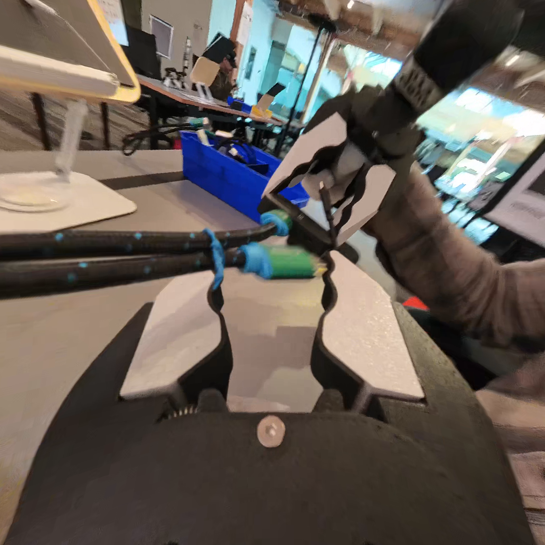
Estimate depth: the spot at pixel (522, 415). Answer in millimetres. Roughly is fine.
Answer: 241 mm
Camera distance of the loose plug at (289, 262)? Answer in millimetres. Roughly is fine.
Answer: 94 mm
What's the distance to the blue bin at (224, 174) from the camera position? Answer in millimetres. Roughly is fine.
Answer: 516 mm
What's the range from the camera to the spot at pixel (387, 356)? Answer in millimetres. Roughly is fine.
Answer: 69 mm
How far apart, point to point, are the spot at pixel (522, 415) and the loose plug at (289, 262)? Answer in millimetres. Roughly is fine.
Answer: 334 mm
